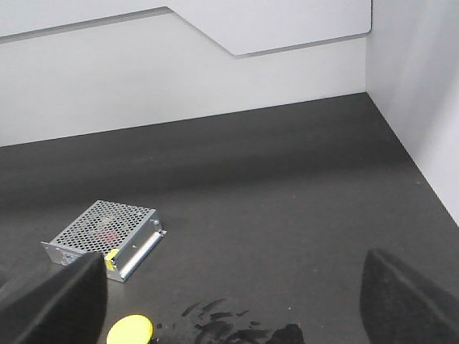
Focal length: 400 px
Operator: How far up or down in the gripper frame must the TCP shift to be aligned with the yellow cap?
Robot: 173 millimetres down.
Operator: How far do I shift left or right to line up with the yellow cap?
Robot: Close to 86 millimetres to the left.
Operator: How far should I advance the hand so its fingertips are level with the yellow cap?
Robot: 171 millimetres along the approach axis.
